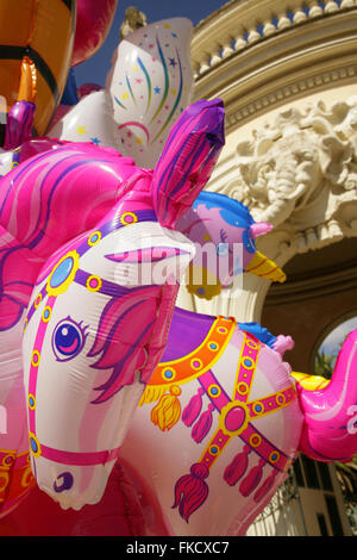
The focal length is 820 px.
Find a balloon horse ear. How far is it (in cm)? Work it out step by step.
Position in the image: (187, 160)
Endpoints: (161, 224), (214, 100)
Span in the image = sqrt((214 - 161)**2 + (224 - 100)**2) = 135 px
Real span ~ 23.0 cm
Distance from the camera = focal length * real span / span in the image = 820 * 23.0 / 135 = 139.7 cm
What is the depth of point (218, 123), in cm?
139.0
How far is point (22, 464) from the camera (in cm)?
157.5
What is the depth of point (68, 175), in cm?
148.4
